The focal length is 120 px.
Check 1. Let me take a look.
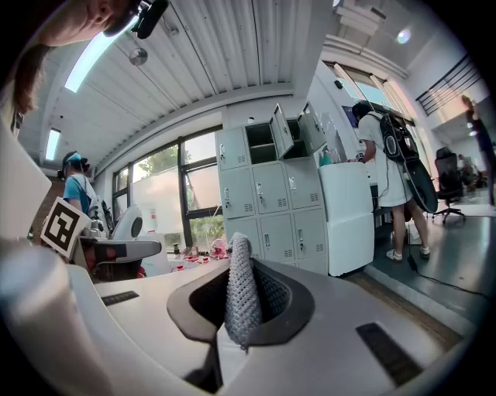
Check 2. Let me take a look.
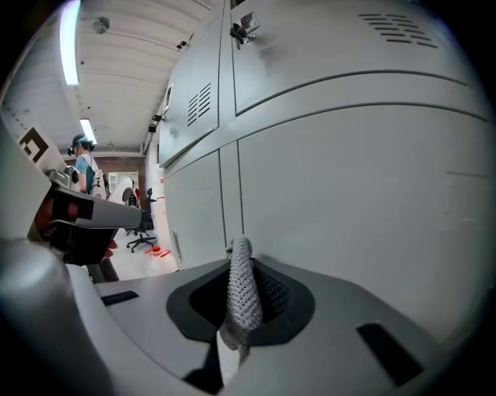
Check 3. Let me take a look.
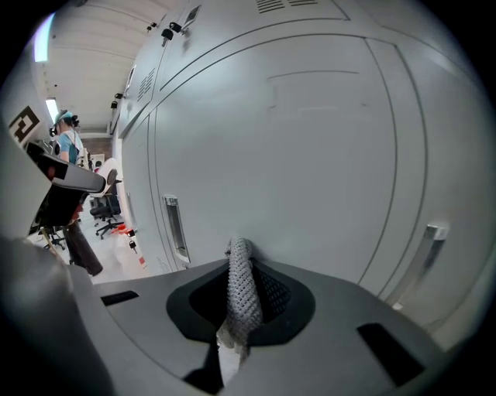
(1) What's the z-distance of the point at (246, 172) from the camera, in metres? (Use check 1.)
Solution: 1.04 m
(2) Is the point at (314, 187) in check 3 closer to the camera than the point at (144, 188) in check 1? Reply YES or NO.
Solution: YES
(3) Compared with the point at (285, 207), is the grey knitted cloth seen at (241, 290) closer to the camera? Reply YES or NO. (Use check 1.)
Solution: YES
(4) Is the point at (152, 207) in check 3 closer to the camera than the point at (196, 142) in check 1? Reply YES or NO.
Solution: YES
